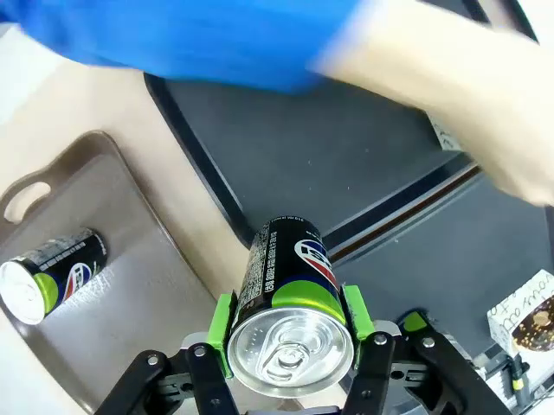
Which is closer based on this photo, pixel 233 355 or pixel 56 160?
pixel 233 355

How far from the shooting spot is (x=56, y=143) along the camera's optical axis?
26.3 cm

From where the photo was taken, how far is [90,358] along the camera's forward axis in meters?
0.318

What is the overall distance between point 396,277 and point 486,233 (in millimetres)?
117

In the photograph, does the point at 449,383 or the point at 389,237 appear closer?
the point at 449,383

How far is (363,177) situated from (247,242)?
0.398 ft

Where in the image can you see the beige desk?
(199, 225)

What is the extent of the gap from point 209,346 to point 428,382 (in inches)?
3.10

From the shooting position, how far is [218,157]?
0.271 meters

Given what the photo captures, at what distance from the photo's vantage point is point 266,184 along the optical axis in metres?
0.277

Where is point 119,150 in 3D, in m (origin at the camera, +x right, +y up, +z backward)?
(-0.148, 0.058, -0.267)

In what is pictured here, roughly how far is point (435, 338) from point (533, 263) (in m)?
0.345

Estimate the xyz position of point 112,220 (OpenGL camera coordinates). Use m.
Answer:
(-0.160, -0.008, -0.279)

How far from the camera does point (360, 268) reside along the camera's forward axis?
0.972 feet

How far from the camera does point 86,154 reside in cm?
25.8

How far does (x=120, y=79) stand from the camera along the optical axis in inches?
9.97

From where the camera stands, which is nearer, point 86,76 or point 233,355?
point 233,355

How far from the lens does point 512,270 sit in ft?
0.998
